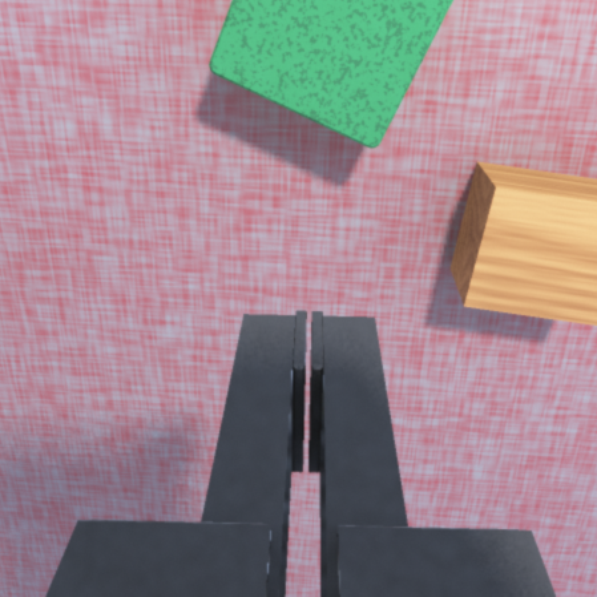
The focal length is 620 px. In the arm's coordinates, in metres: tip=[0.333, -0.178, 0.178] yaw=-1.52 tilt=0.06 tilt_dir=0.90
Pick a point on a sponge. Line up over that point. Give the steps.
Sponge: pixel (335, 35)
Where the gripper would land: (334, 124)
Error right in the picture ≈ 0.000 m
Error up in the picture ≈ 0.038 m
Picture right, in the arm's axes = (cos(yaw), sin(yaw)) = (cos(-1.52), sin(-1.52)) = (0.051, -0.999)
Picture up, in the arm's axes = (-sin(yaw), cos(yaw)) = (0.999, 0.051)
Move = error right * picture right + error up * picture up = 0.000 * (0.051, -0.999) + 0.038 * (0.999, 0.051) = (0.038, 0.002) m
Goal = tip + move = (0.333, -0.178) + (0.038, 0.002) = (0.371, -0.176) m
Length of the move = sqrt(0.038^2 + 0.002^2) = 0.038 m
Lined up to begin with (within 0.02 m)? 0.038 >= 0.02, so no
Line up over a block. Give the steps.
Block: pixel (541, 243)
Where the gripper would land: (334, 124)
Error right in the picture ≈ 0.083 m
Error up in the picture ≈ -0.037 m
Picture right, in the arm's axes = (cos(yaw), sin(yaw)) = (cos(-1.52), sin(-1.52)) = (0.051, -0.999)
Picture up, in the arm's axes = (-sin(yaw), cos(yaw)) = (0.999, 0.051)
Move = error right * picture right + error up * picture up = 0.083 * (0.051, -0.999) + (-0.037) * (0.999, 0.051) = (-0.033, -0.085) m
Goal = tip + move = (0.333, -0.178) + (-0.033, -0.085) = (0.300, -0.263) m
Length of the move = sqrt((-0.033)^2 + (-0.085)^2) = 0.091 m
Lined up to begin with (within 0.02 m)? 0.091 >= 0.02, so no
